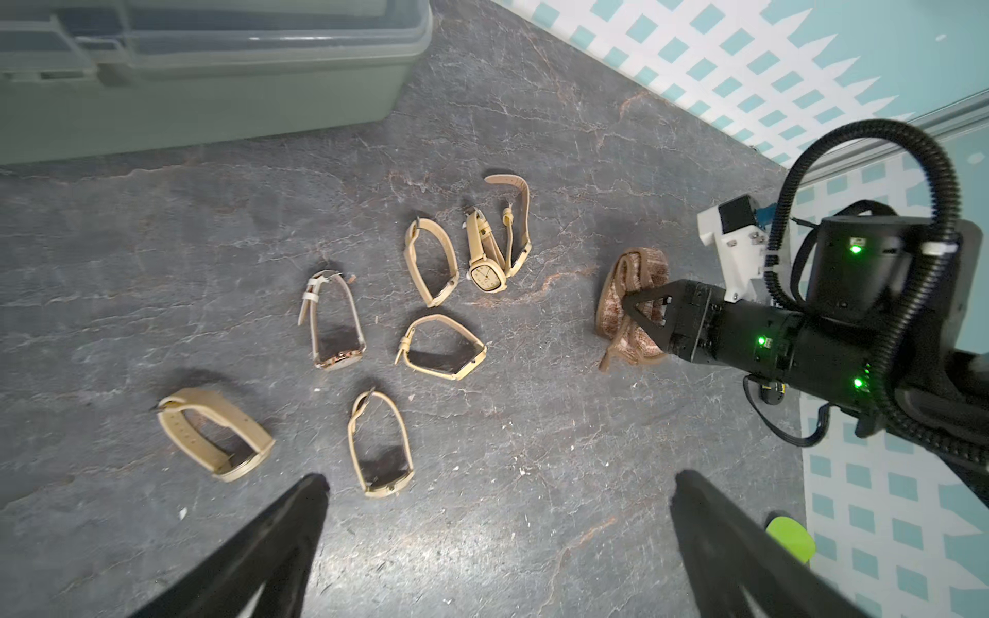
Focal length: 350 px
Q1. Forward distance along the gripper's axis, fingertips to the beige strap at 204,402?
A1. 11.5 cm along the approach axis.

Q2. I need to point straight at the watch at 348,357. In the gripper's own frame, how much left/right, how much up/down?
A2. The sideways and vertical offset from the gripper's axis to the watch at 348,357 is 11.8 cm to the left and 7.2 cm down.

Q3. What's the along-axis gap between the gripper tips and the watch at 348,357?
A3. Around 16.1 cm to go.

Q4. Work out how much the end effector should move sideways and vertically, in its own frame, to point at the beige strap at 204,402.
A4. Shift 19.8 cm to the left and 7.4 cm down.

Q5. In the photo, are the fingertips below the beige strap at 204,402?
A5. Yes.

